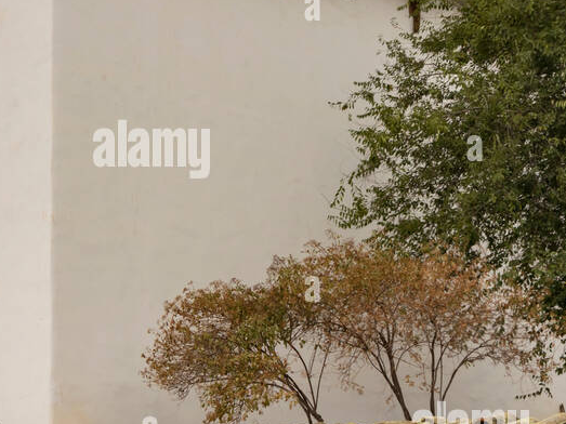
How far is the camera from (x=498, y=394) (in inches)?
547

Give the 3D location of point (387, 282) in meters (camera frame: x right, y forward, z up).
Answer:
(0.87, 9.30, -0.60)

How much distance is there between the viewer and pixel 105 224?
10231 mm

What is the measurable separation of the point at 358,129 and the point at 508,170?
2.30 meters

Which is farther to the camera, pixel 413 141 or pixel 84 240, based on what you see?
pixel 413 141

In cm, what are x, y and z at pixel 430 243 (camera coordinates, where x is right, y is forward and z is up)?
(144, 1096, -31)

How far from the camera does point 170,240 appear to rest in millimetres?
10806

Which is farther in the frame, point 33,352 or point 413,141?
point 413,141

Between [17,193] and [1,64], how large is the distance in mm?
1430

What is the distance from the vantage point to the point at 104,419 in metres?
9.83

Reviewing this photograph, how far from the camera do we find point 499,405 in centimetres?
1388

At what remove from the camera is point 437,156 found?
39.0 feet

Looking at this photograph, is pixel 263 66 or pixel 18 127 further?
pixel 263 66

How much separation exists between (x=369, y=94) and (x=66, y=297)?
4.63 m

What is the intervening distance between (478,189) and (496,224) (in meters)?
0.57

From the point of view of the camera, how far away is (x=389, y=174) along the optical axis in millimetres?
13278

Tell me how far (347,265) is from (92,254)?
7.88 ft

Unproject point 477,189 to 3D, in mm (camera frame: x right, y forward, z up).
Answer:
(1929, 11158, 225)

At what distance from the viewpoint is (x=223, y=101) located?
11.7m

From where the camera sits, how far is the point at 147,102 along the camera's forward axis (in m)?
10.9

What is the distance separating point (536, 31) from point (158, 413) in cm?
534
